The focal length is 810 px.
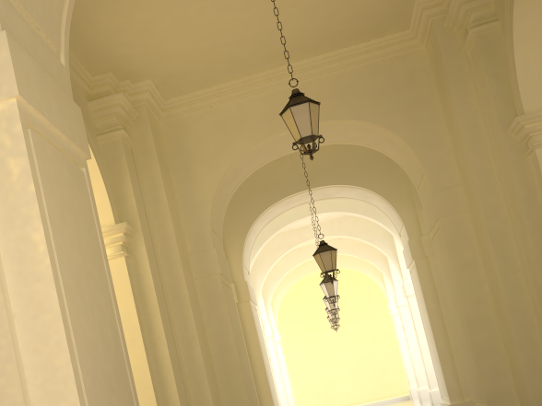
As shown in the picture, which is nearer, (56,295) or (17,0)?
(56,295)

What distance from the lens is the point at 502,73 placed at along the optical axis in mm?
11756

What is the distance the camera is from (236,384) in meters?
12.9

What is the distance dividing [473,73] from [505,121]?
1108 mm

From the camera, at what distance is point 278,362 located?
3002 centimetres

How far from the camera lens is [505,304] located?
39.2 ft

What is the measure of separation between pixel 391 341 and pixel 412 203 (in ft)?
73.1

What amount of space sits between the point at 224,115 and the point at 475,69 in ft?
13.1

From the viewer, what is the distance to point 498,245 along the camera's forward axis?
473 inches

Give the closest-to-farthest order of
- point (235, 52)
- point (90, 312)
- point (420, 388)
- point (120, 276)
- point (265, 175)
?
1. point (90, 312)
2. point (120, 276)
3. point (235, 52)
4. point (265, 175)
5. point (420, 388)

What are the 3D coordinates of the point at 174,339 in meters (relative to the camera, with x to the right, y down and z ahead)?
(-1.44, 2.03, 11.92)

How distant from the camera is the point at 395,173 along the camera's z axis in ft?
59.1

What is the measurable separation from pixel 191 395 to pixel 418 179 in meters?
5.38

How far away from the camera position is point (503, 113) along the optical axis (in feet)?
38.2

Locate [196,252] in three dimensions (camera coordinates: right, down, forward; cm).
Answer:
(-123, 82, 1340)

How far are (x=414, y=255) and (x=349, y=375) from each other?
73.4 ft

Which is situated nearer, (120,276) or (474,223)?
(120,276)

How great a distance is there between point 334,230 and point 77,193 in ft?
70.5

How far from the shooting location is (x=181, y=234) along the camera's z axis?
517 inches

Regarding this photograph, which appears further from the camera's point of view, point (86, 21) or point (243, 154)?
point (243, 154)

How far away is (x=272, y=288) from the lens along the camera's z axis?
3064 centimetres

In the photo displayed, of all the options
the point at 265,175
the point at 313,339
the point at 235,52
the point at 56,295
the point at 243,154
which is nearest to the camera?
the point at 56,295

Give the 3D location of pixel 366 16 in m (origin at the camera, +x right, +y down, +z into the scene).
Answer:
(1.38, -2.71, 12.76)
